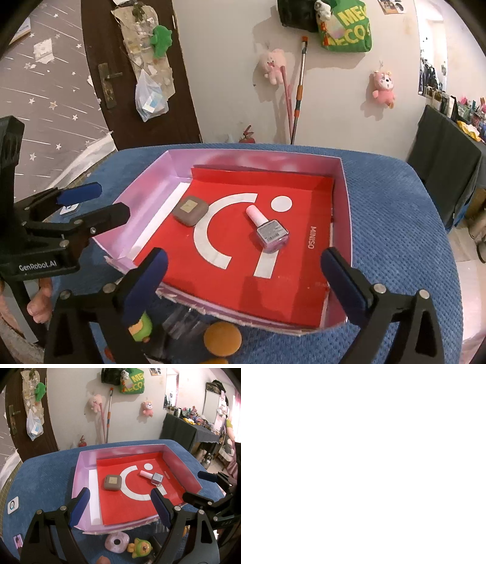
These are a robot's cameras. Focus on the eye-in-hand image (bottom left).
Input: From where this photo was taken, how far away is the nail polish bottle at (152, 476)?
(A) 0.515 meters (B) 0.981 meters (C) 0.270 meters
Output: (C)
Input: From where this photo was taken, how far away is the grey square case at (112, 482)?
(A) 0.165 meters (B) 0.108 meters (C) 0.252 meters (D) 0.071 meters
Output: (C)
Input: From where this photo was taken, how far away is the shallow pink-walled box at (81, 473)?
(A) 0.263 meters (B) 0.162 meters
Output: (A)
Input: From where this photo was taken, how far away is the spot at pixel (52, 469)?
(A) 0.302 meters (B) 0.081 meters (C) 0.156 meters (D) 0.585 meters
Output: (A)
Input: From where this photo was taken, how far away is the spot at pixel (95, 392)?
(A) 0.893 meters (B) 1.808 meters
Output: (A)
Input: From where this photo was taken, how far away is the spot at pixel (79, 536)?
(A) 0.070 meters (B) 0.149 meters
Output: (B)
